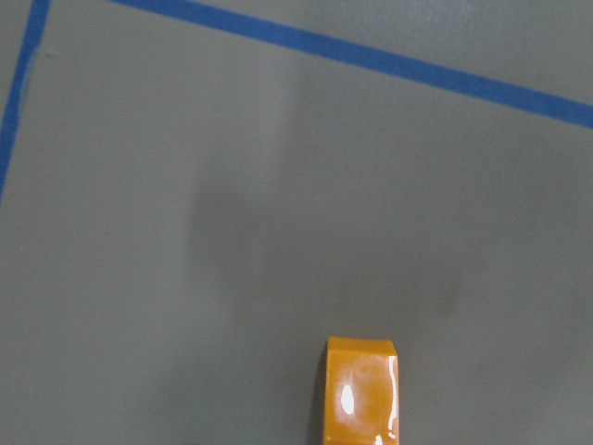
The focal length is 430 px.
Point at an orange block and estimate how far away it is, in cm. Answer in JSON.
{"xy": [361, 373], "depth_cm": 16.8}
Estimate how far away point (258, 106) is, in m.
0.18
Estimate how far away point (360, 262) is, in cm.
18.4
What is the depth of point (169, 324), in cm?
19.2
